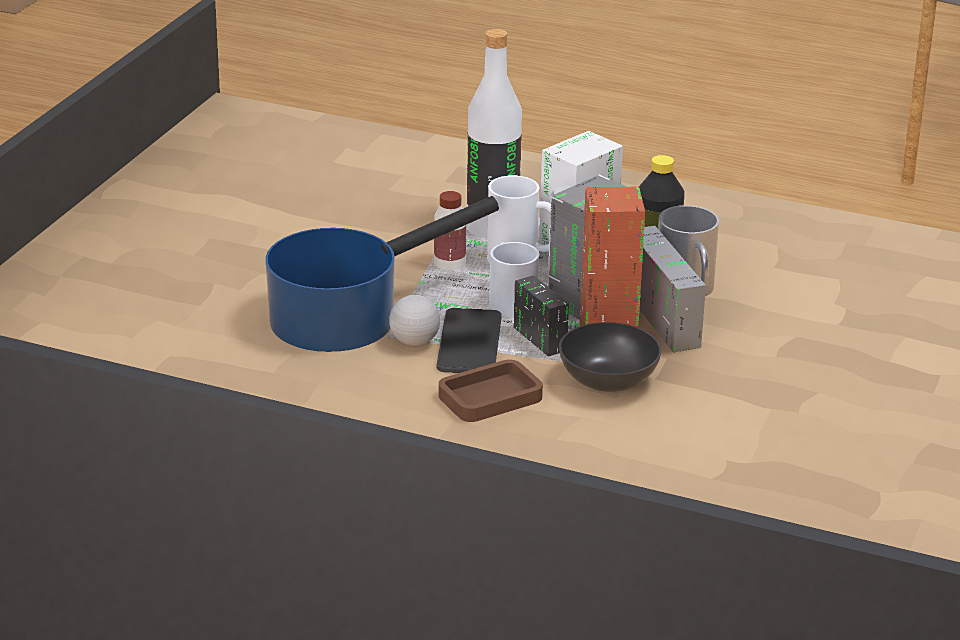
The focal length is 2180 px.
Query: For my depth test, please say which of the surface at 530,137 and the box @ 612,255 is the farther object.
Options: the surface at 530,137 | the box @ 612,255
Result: the surface at 530,137
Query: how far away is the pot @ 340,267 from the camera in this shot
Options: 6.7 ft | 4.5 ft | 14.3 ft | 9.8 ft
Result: 9.8 ft
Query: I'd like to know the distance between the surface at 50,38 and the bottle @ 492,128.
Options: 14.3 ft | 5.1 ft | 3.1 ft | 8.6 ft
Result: 8.6 ft
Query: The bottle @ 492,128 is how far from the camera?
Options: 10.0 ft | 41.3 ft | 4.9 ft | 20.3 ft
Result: 10.0 ft
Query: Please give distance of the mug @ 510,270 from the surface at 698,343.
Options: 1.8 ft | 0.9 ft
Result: 0.9 ft
